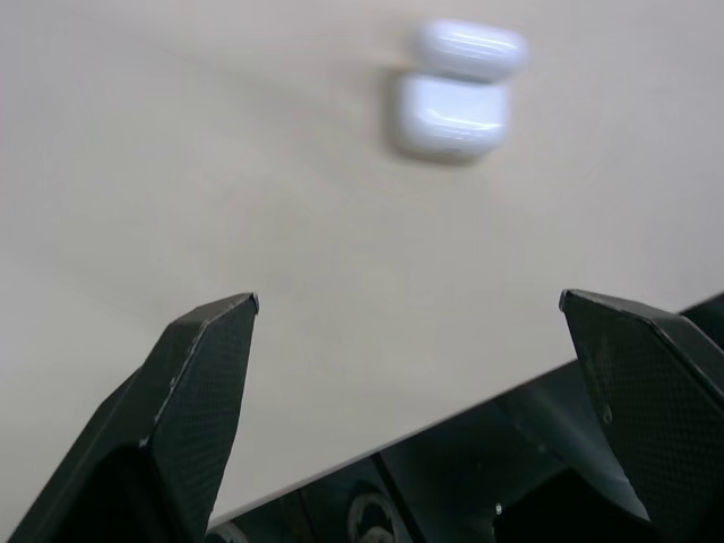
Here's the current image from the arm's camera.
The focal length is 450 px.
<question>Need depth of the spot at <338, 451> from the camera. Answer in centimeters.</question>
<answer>Somewhere near 16.5 cm.</answer>
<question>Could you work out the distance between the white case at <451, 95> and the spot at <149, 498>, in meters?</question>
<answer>I get 0.161 m.</answer>
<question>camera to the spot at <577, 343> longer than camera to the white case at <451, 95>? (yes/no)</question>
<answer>no</answer>
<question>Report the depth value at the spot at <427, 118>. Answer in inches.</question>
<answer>Approximately 6.6 in.</answer>
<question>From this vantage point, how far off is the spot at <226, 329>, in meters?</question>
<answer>Approximately 0.082 m.</answer>
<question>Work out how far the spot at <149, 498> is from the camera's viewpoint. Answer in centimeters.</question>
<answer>It's 5.8 cm away.</answer>
